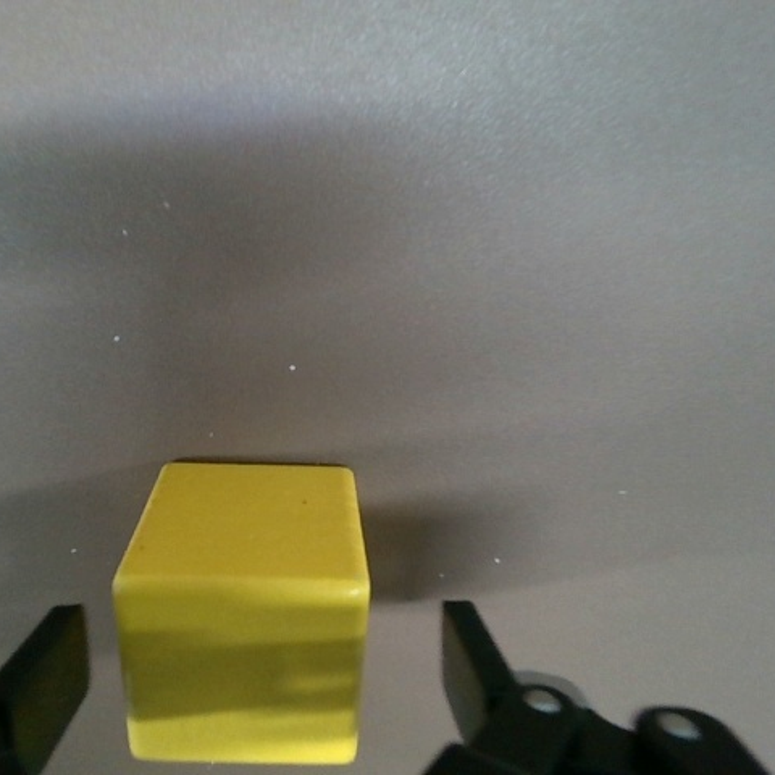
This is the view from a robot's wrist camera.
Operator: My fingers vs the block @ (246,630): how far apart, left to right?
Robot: 2 millimeters to the left
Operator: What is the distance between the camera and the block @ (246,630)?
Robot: 131 millimeters
